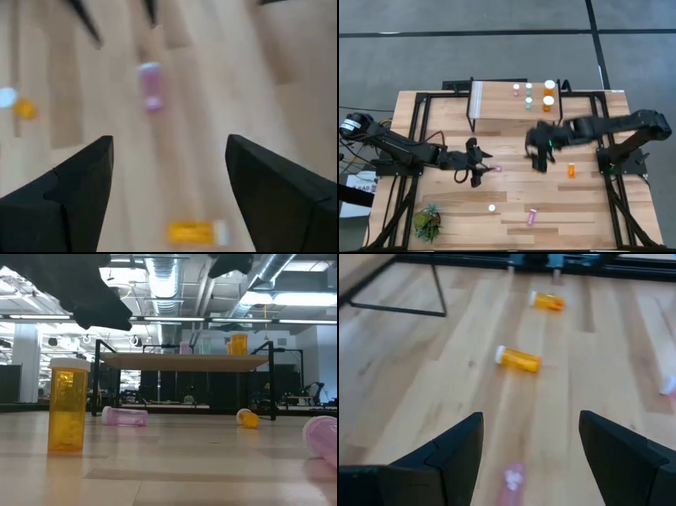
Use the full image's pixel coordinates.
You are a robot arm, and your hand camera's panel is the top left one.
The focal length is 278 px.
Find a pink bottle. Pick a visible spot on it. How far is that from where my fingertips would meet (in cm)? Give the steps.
Where the fingertips would meet: at (172, 147), depth ≈ 10.9 cm
Pink bottle: at (150, 86), depth ≈ 38.7 cm
Forward = object depth - fingertip depth = 38.7 - 10.9 = 27.8 cm
Right of the fingertips ≈ -0.4 cm
Down from the fingertips ≈ -3.8 cm
Total distance = sqrt(forward^2 + right^2 + down^2) = sqrt(27.8^2 + (-0.4)^2 + (-3.8)^2) = 28.1 cm
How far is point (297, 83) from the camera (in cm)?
36.8
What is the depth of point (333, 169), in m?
0.33
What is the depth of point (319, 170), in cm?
33.0
